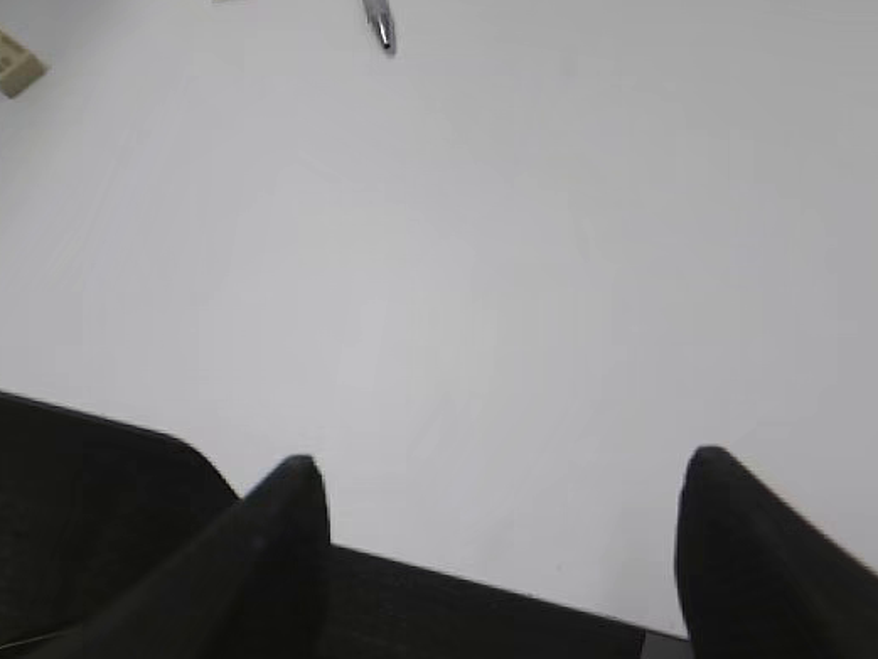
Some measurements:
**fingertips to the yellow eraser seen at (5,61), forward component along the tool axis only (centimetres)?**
29.4 cm

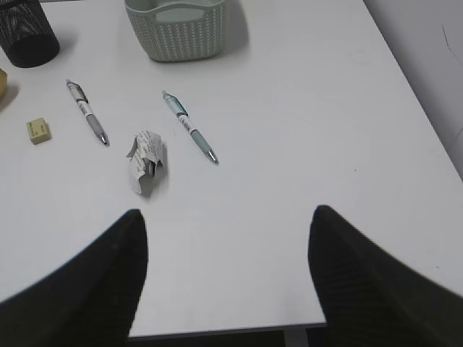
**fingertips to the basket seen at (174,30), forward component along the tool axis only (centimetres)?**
41.9 cm

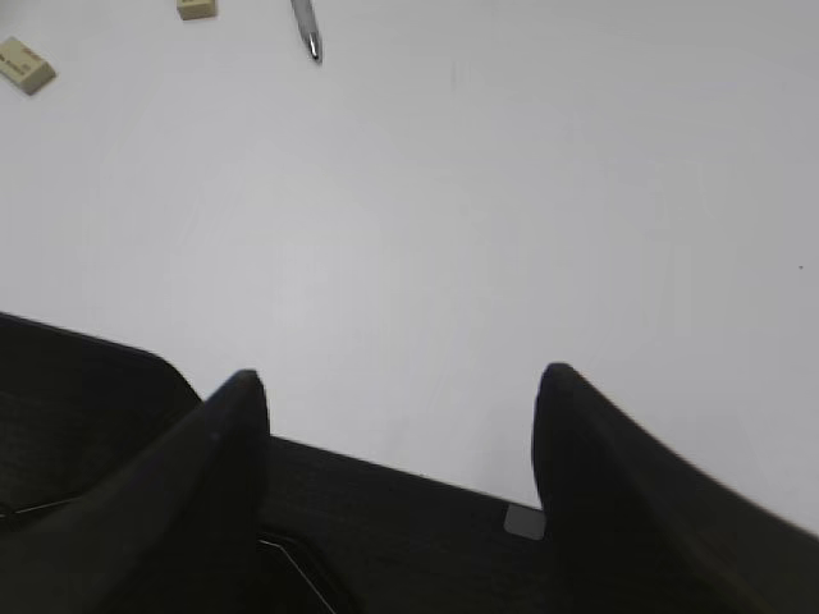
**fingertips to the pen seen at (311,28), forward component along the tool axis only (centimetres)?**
31.9 cm

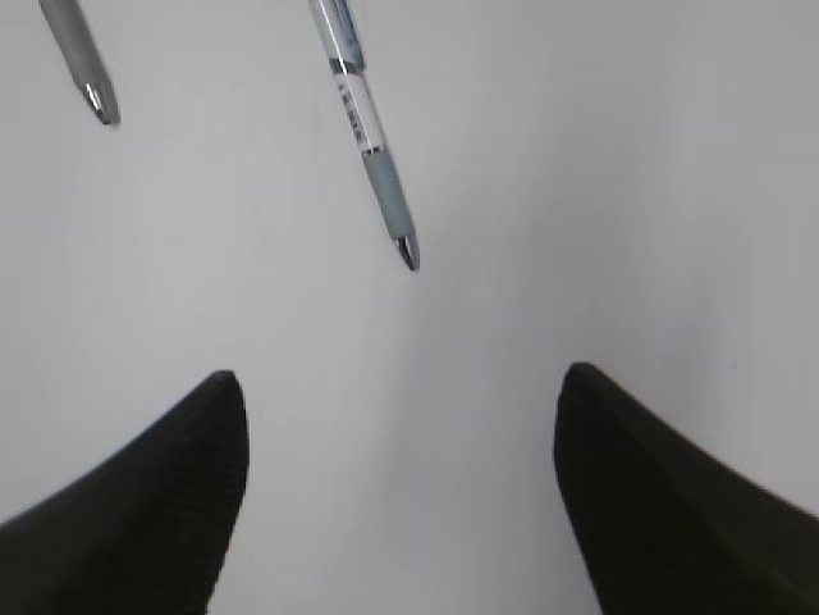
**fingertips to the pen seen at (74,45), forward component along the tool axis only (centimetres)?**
17.0 cm

